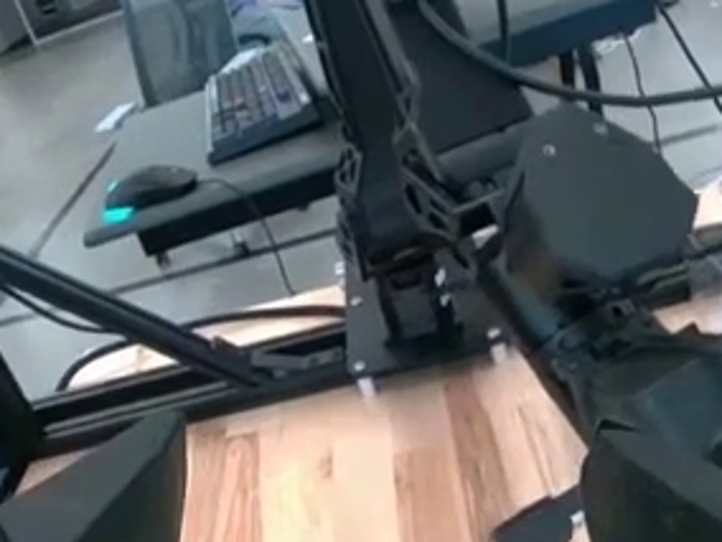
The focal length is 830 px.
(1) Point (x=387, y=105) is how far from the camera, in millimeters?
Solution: 558 millimeters
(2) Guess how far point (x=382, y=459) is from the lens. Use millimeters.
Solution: 580 millimeters
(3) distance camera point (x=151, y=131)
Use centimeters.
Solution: 134.0 centimeters
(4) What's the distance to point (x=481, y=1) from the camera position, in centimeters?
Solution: 113.1 centimeters
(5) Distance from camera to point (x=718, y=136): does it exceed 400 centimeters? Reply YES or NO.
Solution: NO
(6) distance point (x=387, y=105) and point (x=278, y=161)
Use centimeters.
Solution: 47.2 centimeters
